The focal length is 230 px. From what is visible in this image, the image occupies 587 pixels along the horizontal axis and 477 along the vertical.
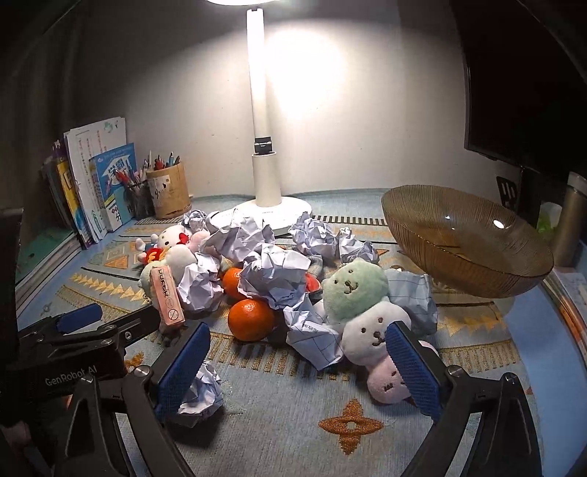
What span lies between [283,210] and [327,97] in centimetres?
24.4

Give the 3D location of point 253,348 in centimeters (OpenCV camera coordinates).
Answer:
(-3.8, 7.6, 18.5)

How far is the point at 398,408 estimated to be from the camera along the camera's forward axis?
12.8 centimetres

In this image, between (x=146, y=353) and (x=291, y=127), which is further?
(x=291, y=127)

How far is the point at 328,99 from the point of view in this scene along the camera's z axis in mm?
350

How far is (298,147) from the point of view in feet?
1.37

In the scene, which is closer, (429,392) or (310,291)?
(429,392)

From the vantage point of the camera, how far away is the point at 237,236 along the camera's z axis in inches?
8.80

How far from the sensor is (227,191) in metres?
0.50

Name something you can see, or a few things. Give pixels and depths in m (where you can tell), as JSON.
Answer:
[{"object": "loose paper ball", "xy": [203, 390], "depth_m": 0.122}, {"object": "white cat plush", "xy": [168, 239], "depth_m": 0.294}, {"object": "stacked bear plush", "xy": [367, 315], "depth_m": 0.147}, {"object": "amber glass bowl", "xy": [465, 241]}, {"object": "dark monitor", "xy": [520, 73]}, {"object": "white desk lamp", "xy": [264, 206], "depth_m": 0.414}]

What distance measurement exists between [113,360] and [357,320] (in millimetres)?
151

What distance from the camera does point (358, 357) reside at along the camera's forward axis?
0.14 metres

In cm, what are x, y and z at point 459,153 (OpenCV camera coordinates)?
(34.2, -22.4, 34.4)

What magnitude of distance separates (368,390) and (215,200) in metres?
0.50

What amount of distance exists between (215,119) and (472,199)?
545 millimetres

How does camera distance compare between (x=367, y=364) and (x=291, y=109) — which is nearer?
(x=367, y=364)

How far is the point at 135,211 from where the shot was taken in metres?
0.48

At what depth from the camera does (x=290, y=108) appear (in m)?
0.37
